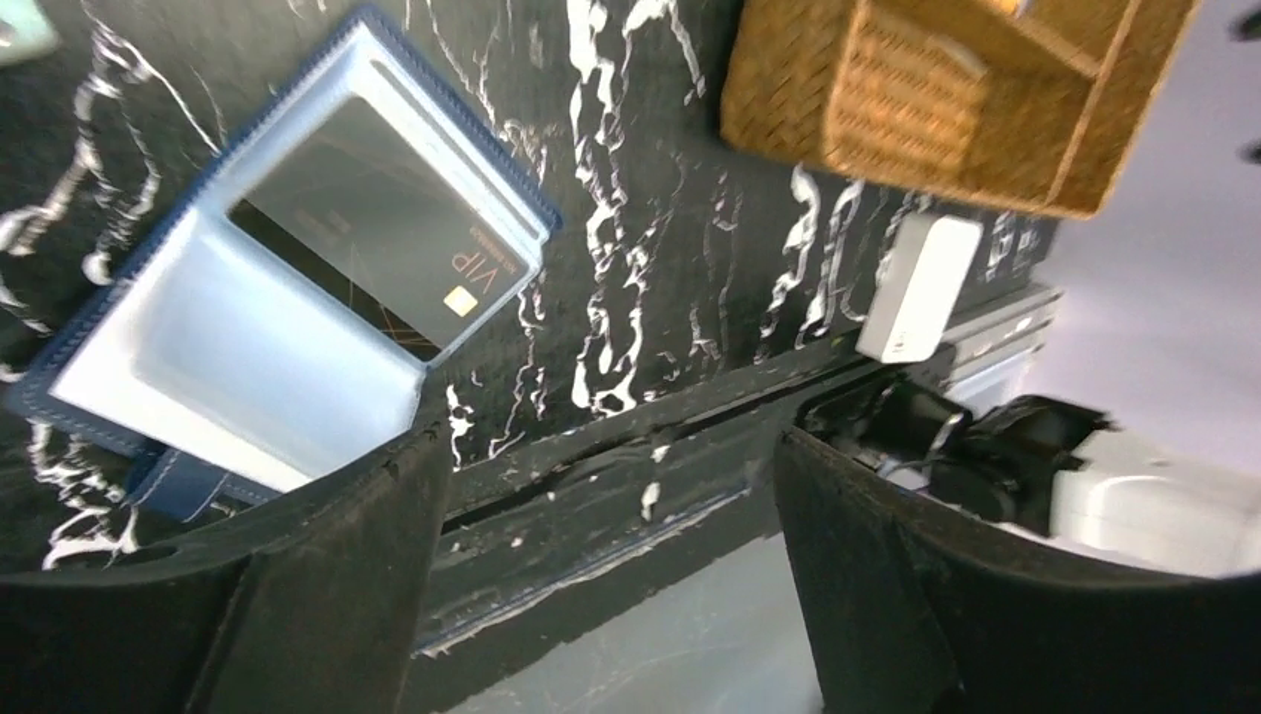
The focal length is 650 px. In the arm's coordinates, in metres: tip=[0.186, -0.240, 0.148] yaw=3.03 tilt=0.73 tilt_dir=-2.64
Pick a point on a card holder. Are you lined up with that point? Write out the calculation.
Card holder: pixel (344, 249)
Spot straight below the gripper: (428, 296)
Error right in the image ≈ -0.025 m
Error up in the image ≈ 0.021 m
Image right, in the arm's axes = (cos(yaw), sin(yaw)) = (cos(3.03), sin(3.03)) = (-0.994, 0.111)
Image up, in the arm's axes = (-sin(yaw), cos(yaw)) = (-0.111, -0.994)
Move = error right * image right + error up * image up = -0.025 * (-0.994, 0.111) + 0.021 * (-0.111, -0.994) = (0.023, -0.024) m
Target = tip + move = (0.186, -0.240) + (0.023, -0.024) = (0.209, -0.264) m
Length of the move = sqrt(0.023^2 + (-0.024)^2) = 0.033 m
Lined up (within 0.02 m)? 0.033 >= 0.02, so no
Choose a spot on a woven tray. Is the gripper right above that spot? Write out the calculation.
Woven tray: pixel (956, 100)
Spot straight below the gripper: (428, 296)
Error right in the image ≈ 0.366 m
Error up in the image ≈ 0.045 m
Image right, in the arm's axes = (cos(yaw), sin(yaw)) = (cos(3.03), sin(3.03)) = (-0.994, 0.111)
Image up, in the arm's axes = (-sin(yaw), cos(yaw)) = (-0.111, -0.994)
Move = error right * image right + error up * image up = 0.366 * (-0.994, 0.111) + 0.045 * (-0.111, -0.994) = (-0.369, -0.004) m
Target = tip + move = (0.186, -0.240) + (-0.369, -0.004) = (-0.183, -0.244) m
Length of the move = sqrt((-0.369)^2 + (-0.004)^2) = 0.369 m
Lined up (within 0.02 m)? 0.369 >= 0.02, so no
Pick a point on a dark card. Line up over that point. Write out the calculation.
Dark card: pixel (356, 211)
Spot straight below the gripper: (428, 296)
Error right in the image ≈ -0.019 m
Error up in the image ≈ 0.033 m
Image right, in the arm's axes = (cos(yaw), sin(yaw)) = (cos(3.03), sin(3.03)) = (-0.994, 0.111)
Image up, in the arm's axes = (-sin(yaw), cos(yaw)) = (-0.111, -0.994)
Move = error right * image right + error up * image up = -0.019 * (-0.994, 0.111) + 0.033 * (-0.111, -0.994) = (0.015, -0.035) m
Target = tip + move = (0.186, -0.240) + (0.015, -0.035) = (0.201, -0.275) m
Length of the move = sqrt(0.015^2 + (-0.035)^2) = 0.038 m
Lined up before moving (within 0.02 m)? 0.038 >= 0.02, so no
